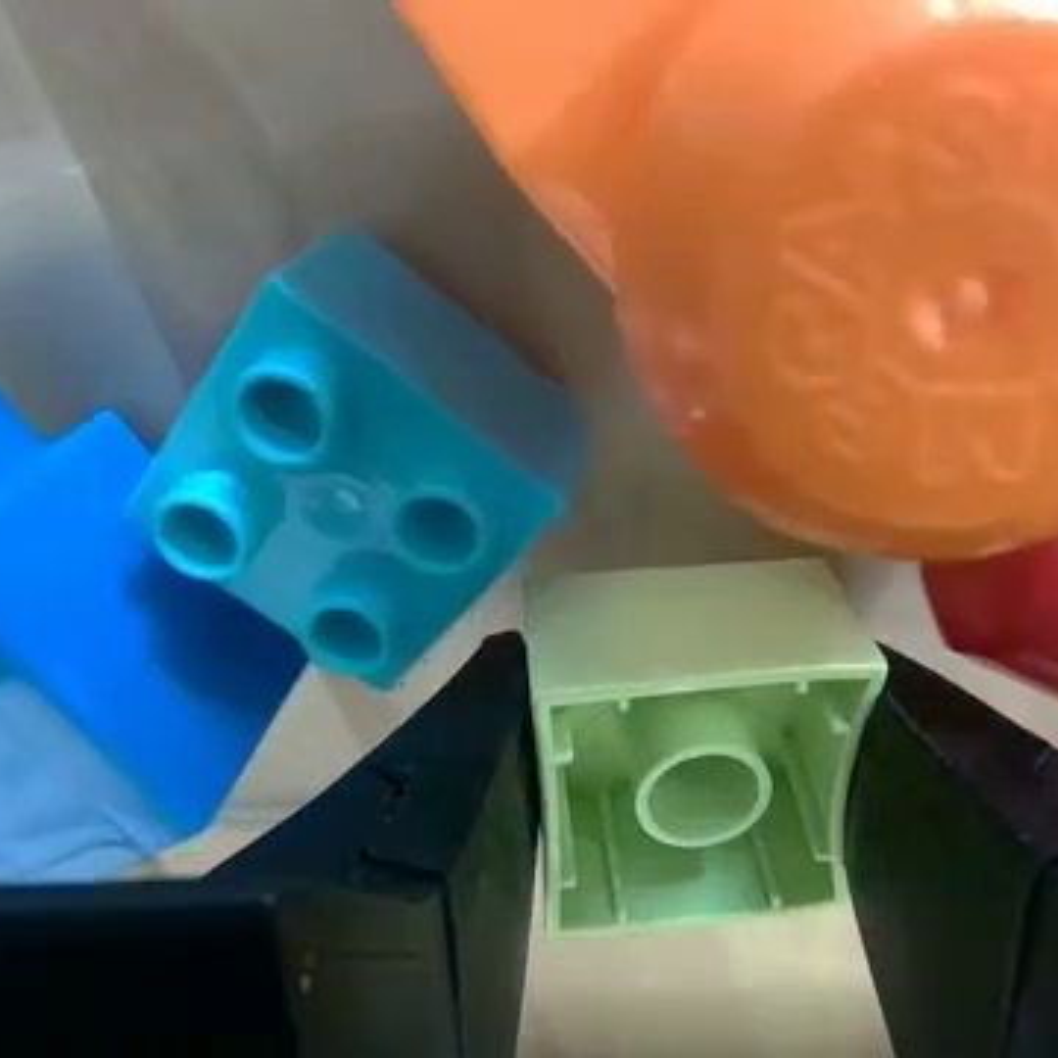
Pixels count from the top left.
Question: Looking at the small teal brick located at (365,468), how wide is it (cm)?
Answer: Roughly 3.2cm.

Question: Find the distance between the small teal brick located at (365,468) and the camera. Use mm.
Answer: The small teal brick located at (365,468) sits about 88mm away.

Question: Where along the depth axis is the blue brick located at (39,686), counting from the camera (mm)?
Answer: Close to 93mm.

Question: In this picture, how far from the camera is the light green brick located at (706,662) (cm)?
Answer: The depth is 8.8cm.

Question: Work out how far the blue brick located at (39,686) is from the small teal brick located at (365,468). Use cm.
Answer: roughly 3.9cm

